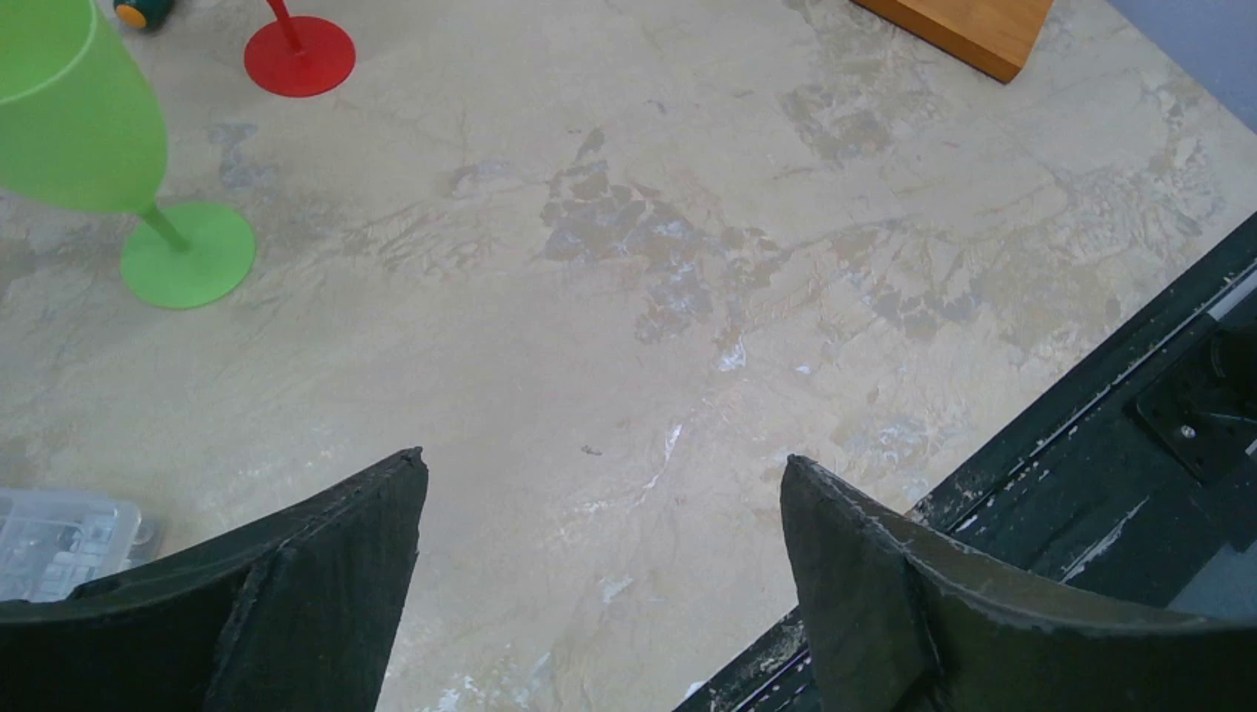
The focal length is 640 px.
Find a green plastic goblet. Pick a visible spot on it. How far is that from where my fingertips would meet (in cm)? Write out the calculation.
Where the fingertips would meet: pixel (603, 466), depth ≈ 14.8 cm
Green plastic goblet: pixel (80, 111), depth ≈ 25.0 cm
Ahead = object depth − fingertip depth = 25.0 − 14.8 = 10.2 cm
Right of the fingertips ≈ -21.3 cm
Down from the fingertips ≈ -12.3 cm
Straight-line distance = √(ahead² + right² + down²) = √(10.2² + (-21.3)² + (-12.3)²) = 26.6 cm
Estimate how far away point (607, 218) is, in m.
0.441
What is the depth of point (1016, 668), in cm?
5.9
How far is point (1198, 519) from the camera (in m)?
0.418
